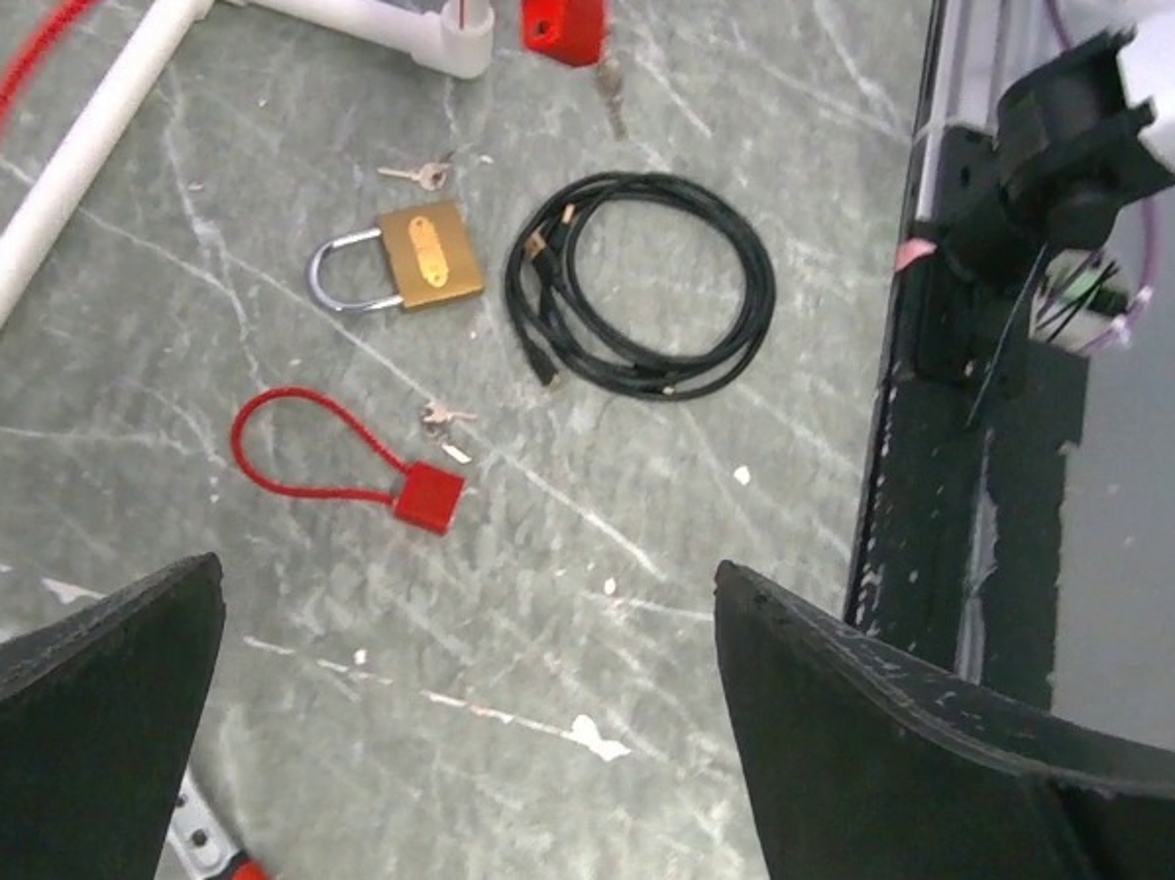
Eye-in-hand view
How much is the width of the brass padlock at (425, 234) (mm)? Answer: 58
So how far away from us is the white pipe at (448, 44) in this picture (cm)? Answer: 54.7
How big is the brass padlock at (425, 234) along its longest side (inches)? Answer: 4.0
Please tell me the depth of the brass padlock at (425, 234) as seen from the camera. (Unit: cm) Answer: 51.9
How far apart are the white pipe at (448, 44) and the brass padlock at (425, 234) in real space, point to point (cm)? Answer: 13.6
